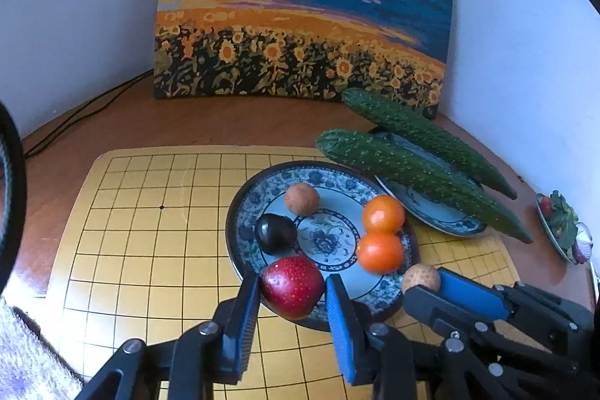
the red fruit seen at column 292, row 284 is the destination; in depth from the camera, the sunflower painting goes closer
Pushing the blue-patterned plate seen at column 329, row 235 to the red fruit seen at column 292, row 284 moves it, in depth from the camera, closer
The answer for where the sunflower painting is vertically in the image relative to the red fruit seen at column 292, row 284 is up.
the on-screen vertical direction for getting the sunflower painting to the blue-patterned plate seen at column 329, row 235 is down
